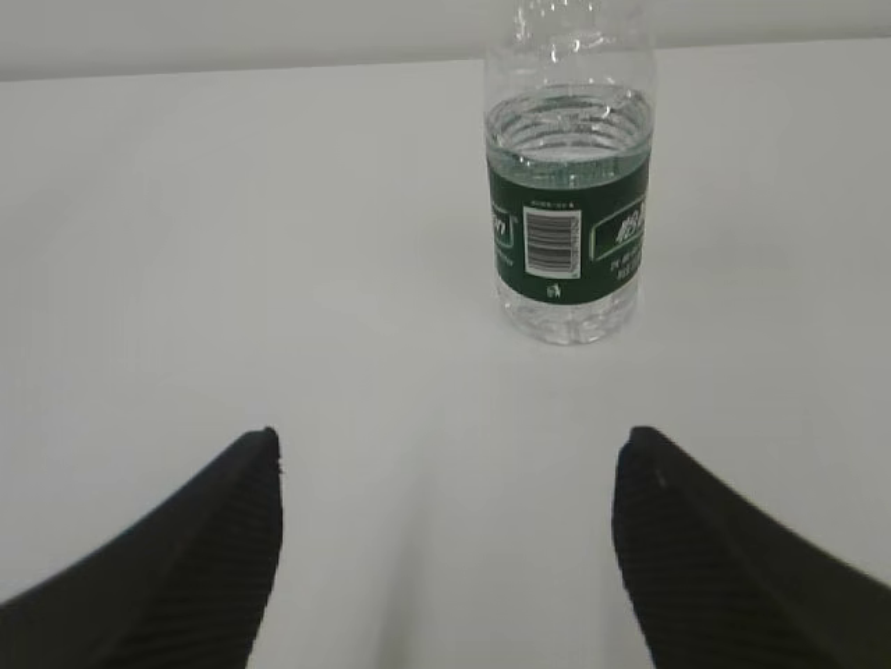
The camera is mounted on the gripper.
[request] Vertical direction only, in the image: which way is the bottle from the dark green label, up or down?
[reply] up
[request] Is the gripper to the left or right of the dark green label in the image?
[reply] left
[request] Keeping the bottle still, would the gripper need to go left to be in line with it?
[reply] no
